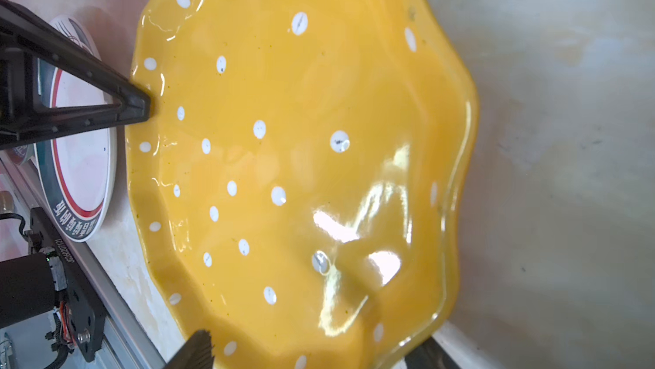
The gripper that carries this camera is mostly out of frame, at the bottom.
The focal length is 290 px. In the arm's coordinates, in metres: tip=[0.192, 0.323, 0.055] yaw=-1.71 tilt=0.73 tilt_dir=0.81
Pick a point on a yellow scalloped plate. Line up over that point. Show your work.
Yellow scalloped plate: pixel (298, 153)
Spot straight below the gripper: (343, 310)
Gap right in the picture ~ -0.021 m
Gap up in the picture ~ 0.059 m
Picture right, in the arm's axes = (cos(yaw), sin(yaw)) = (cos(-1.71), sin(-1.71)) = (-0.139, -0.990)
Picture up, in the arm's axes = (-sin(yaw), cos(yaw)) = (0.990, -0.139)
Move = gap right * picture right + gap up * picture up = -0.021 * (-0.139, -0.990) + 0.059 * (0.990, -0.139) = (0.061, 0.013) m
Target = tip + move = (0.192, 0.323) + (0.061, 0.013) = (0.253, 0.336) m
Length of the move = sqrt(0.061**2 + 0.013**2) = 0.062 m
Lined up already (within 0.02 m)? 0.062 >= 0.02, so no
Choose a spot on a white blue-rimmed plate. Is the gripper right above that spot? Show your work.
White blue-rimmed plate: pixel (74, 159)
Spot straight below the gripper: (343, 310)
Gap right in the picture ~ -0.296 m
Gap up in the picture ~ 0.054 m
Picture right, in the arm's axes = (cos(yaw), sin(yaw)) = (cos(-1.71), sin(-1.71)) = (-0.139, -0.990)
Picture up, in the arm's axes = (-sin(yaw), cos(yaw)) = (0.990, -0.139)
Move = gap right * picture right + gap up * picture up = -0.296 * (-0.139, -0.990) + 0.054 * (0.990, -0.139) = (0.095, 0.286) m
Target = tip + move = (0.192, 0.323) + (0.095, 0.286) = (0.287, 0.609) m
Length of the move = sqrt(0.095**2 + 0.286**2) = 0.301 m
Lined up (within 0.02 m)? 0.301 >= 0.02, so no
